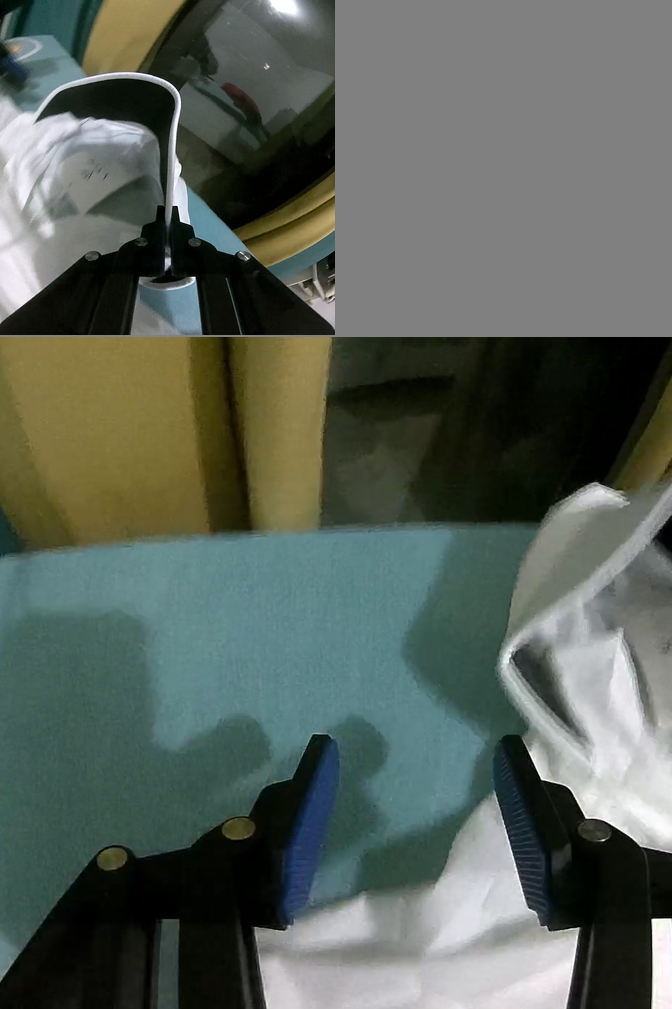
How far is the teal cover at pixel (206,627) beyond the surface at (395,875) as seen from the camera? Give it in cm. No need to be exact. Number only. 5
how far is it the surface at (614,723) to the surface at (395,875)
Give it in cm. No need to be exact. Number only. 11
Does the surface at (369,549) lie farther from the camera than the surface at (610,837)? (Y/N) Y
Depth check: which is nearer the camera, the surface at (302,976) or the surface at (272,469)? surface at (302,976)
